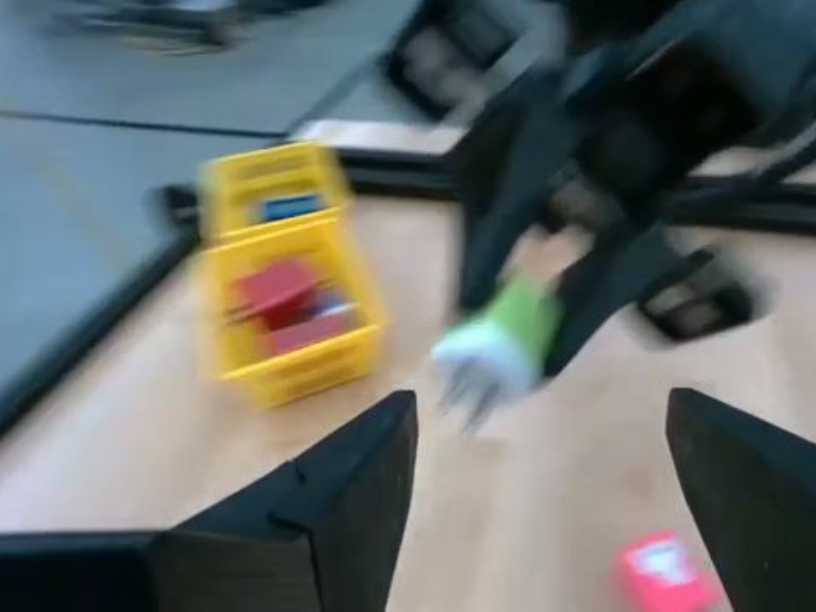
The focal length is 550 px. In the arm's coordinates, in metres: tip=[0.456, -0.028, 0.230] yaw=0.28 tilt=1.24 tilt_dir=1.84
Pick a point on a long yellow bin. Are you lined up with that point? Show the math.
Long yellow bin: at (289, 279)
Where the gripper would land if lowered straight down: below the image
Offset right in the image ≈ -0.160 m
Offset up in the image ≈ 0.266 m
Image right, in the arm's axes = (cos(yaw), sin(yaw)) = (cos(0.28), sin(0.28)) = (0.961, 0.276)
Image up, in the arm's axes = (-sin(yaw), cos(yaw)) = (-0.276, 0.961)
Move = offset right * image right + offset up * image up = -0.160 * (0.961, 0.276) + 0.266 * (-0.276, 0.961) = (-0.227, 0.211) m
New position = tip + move = (0.456, -0.028) + (-0.227, 0.211) = (0.229, 0.183) m
Length of the move = sqrt((-0.227)^2 + 0.211^2) = 0.310 m
Lined up (within 0.02 m)? 0.310 >= 0.02, so no
